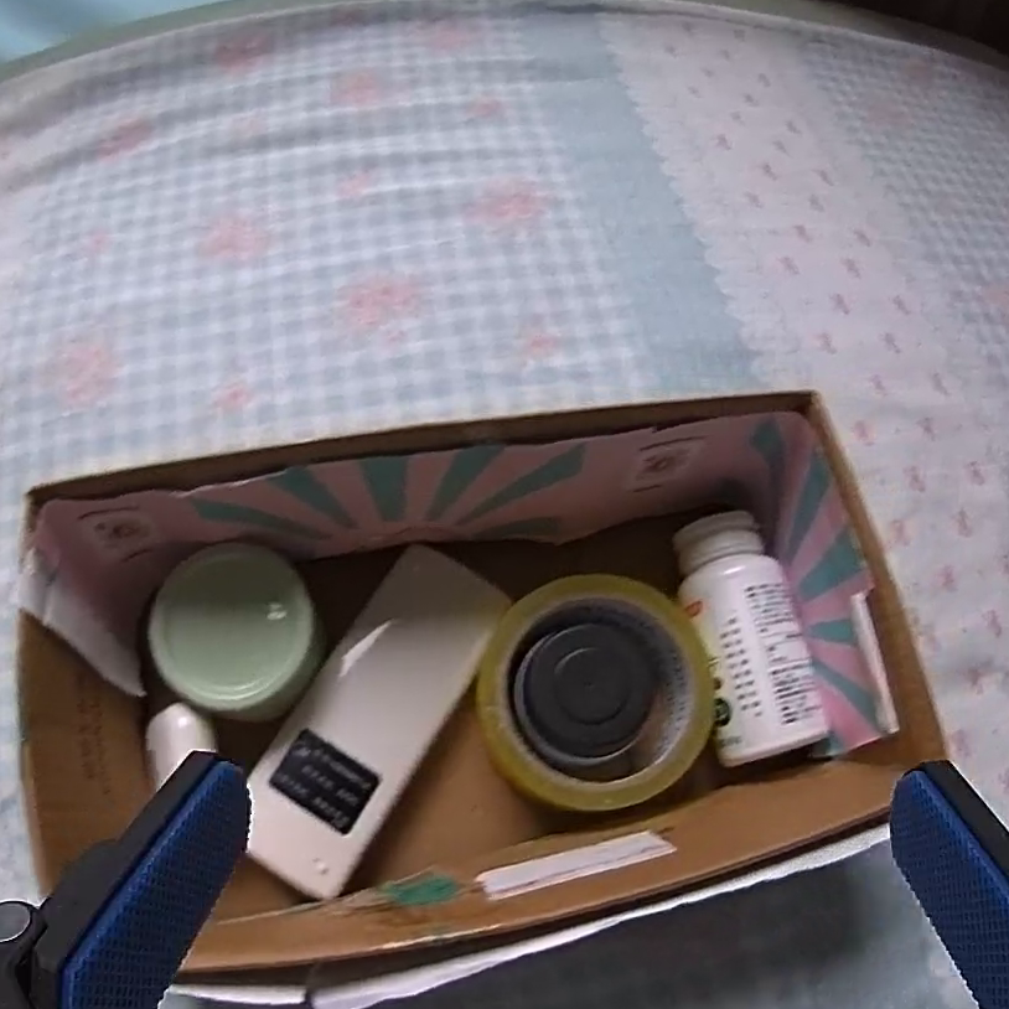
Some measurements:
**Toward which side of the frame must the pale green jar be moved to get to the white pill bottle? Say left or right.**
Right.

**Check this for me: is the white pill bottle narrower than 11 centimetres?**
Yes.

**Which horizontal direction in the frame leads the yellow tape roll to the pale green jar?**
Left.

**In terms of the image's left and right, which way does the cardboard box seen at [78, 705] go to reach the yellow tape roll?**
Right.

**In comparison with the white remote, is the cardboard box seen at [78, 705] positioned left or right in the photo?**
Left.

